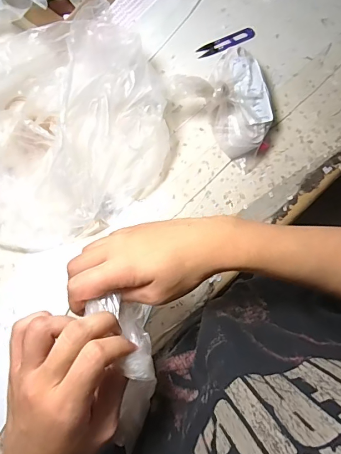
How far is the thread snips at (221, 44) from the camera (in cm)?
65.8
